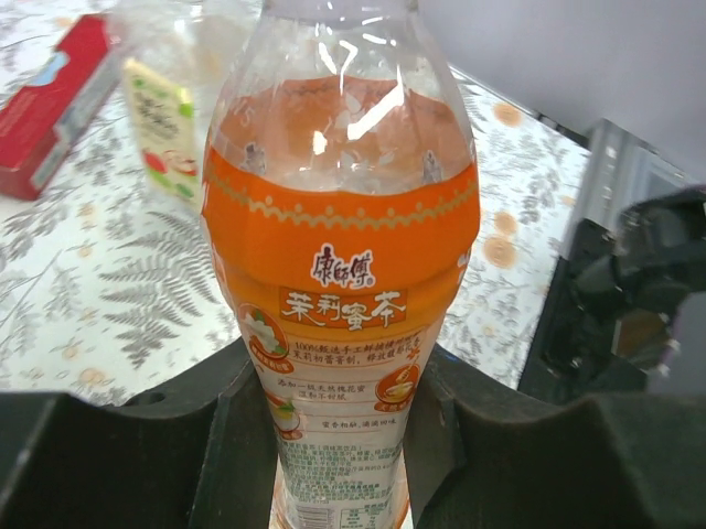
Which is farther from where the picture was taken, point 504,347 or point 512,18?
point 512,18

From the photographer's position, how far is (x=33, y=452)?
0.033 meters

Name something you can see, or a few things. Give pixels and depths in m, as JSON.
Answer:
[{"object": "red box", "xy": [50, 110], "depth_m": 0.369}, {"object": "orange-liquid bottle", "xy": [343, 220], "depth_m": 0.066}]

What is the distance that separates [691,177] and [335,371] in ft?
2.419

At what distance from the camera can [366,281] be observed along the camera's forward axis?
6.9 cm

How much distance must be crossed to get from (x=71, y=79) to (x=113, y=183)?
97 millimetres

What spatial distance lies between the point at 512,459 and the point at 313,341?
0.039 meters

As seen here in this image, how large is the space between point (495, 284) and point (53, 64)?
47.3 cm

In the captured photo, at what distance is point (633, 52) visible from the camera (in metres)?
0.527

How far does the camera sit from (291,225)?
0.220 ft

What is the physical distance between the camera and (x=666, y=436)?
1.24 inches

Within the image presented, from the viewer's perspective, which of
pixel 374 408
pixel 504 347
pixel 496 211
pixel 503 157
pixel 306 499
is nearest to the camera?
pixel 374 408

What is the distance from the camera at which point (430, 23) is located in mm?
599

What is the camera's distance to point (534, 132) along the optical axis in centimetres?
57.1

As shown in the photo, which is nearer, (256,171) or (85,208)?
(256,171)

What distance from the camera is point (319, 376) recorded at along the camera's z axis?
0.085m

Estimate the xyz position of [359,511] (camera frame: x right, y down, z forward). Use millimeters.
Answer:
(4, 70, 123)

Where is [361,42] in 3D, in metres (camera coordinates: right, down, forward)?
(0.003, -0.036, 0.069)
